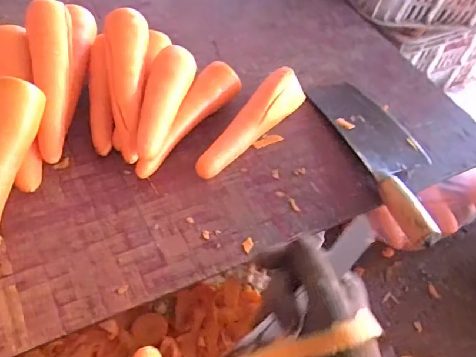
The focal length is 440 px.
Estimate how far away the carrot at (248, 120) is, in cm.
55.2
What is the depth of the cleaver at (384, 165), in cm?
55.3
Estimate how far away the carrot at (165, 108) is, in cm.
52.4
